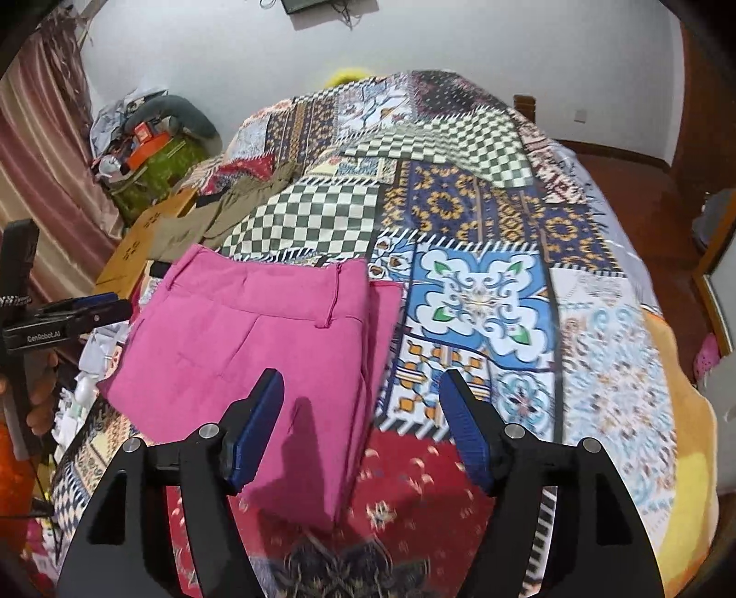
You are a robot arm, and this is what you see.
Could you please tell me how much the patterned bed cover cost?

Sorry, I can't tell from the photo.

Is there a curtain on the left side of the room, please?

Yes, there is.

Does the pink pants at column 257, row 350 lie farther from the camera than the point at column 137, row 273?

No

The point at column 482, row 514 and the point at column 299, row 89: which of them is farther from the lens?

The point at column 299, row 89

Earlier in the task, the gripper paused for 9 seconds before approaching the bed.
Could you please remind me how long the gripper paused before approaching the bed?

9 seconds.

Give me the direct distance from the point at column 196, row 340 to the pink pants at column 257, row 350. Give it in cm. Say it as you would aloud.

Five centimetres

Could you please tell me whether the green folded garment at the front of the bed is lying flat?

The folded garment at the front of the bed is actually pink, and it is lying flat.

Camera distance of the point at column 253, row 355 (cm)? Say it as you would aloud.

Sixteen centimetres

